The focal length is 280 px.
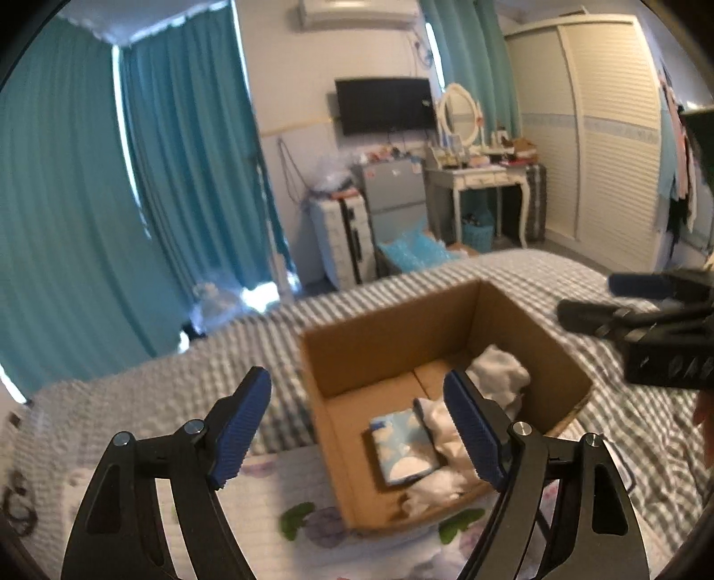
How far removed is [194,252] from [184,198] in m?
0.407

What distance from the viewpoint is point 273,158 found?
1.621 metres

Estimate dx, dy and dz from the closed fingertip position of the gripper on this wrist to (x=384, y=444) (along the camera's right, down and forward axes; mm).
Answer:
(30, 102, 102)

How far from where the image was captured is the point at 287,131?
5.098 ft

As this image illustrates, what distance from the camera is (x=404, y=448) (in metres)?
0.226

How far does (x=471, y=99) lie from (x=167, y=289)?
267.1cm

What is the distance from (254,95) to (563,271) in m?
1.948

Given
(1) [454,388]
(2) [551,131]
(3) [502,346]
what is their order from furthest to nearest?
(2) [551,131] > (3) [502,346] > (1) [454,388]

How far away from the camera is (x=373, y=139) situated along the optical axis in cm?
169.1

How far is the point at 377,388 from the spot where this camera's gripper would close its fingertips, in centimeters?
19.9

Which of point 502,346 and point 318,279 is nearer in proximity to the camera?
point 502,346

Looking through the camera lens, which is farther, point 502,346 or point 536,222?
point 536,222

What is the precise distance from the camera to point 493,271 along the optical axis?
18.46 inches

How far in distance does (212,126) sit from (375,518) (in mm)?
2092

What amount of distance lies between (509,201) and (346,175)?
1.456 meters

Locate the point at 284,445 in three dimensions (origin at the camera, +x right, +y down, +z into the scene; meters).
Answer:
(-0.076, 0.160, 0.267)

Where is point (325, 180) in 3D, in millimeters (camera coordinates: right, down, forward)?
(-164, -698, 1505)

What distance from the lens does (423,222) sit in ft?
5.581

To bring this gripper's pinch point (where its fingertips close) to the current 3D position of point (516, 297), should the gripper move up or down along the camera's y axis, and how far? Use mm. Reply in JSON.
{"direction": "up", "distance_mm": 38}

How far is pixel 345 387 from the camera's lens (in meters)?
0.309

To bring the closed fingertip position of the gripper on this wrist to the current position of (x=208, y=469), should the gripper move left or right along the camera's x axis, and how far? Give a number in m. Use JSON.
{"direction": "left", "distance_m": 0.040}

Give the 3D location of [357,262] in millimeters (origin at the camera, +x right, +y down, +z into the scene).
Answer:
(25, -225, 1665)

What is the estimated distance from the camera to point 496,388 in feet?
0.754

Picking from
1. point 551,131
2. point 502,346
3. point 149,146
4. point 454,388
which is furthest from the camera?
point 551,131

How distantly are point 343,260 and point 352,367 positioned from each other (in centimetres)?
137.8

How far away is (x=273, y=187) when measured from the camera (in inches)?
67.59

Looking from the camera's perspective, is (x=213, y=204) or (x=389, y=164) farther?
(x=213, y=204)
